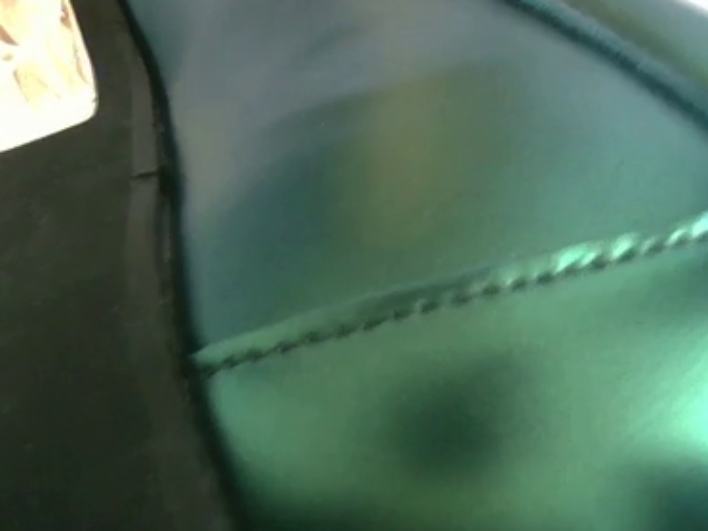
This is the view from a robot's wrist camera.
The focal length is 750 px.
How far into the scene is point column 61, row 27, counting from the camera? A rough figure will do.
Approximately 22 inches.
i need the depth for point column 701, row 518
A rough figure will do.
Approximately 3 inches.
Range to point column 625, row 334? A rough figure will do.
Approximately 3 inches.
More than 1.5 inches between the camera and point column 566, row 332?
Yes.
What's the 3D distance point column 566, row 332 to point column 61, row 27? A rough figure will do.
Approximately 23 inches.
